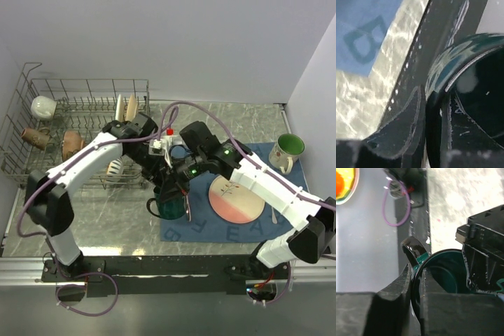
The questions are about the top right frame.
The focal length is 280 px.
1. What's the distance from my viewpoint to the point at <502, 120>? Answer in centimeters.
19.5
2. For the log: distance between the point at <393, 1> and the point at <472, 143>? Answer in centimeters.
28.7
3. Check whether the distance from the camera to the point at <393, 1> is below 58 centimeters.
yes
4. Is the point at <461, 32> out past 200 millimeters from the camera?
yes
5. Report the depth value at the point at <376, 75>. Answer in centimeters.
36.2
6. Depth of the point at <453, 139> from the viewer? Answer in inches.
3.2
